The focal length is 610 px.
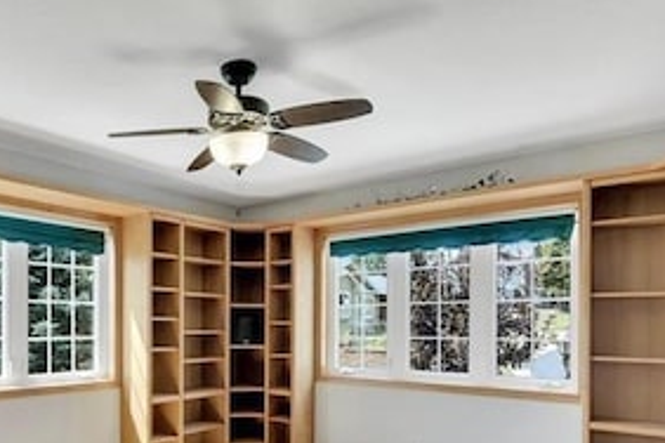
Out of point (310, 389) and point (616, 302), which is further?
point (310, 389)

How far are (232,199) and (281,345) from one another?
1.37 meters

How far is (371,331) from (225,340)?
118cm

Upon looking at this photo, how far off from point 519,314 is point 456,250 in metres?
0.61

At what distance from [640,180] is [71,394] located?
12.1ft

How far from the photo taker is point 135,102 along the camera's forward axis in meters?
2.96

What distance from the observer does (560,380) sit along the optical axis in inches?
168

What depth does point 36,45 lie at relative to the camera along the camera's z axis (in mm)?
2299

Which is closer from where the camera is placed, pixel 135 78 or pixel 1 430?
pixel 135 78

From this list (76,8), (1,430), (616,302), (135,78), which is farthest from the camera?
(616,302)

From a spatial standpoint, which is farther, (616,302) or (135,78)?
(616,302)

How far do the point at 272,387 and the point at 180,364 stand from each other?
3.13ft

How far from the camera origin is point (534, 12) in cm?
250

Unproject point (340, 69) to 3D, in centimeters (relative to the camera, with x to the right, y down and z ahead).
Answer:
(0, -64, 281)

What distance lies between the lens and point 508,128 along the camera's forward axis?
3.89 m

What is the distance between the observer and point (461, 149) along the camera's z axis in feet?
13.9

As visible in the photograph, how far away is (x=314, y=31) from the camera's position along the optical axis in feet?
7.99

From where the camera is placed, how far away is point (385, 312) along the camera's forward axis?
16.4 ft

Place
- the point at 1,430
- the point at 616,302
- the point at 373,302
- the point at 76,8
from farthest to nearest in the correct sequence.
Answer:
the point at 373,302, the point at 616,302, the point at 1,430, the point at 76,8

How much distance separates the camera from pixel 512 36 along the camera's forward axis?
8.81 feet

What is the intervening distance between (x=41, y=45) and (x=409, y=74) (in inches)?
62.7

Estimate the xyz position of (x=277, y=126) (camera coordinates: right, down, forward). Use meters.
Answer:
(-0.26, -0.39, 2.65)

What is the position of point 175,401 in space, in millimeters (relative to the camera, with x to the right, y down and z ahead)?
(-1209, 1394, 4410)
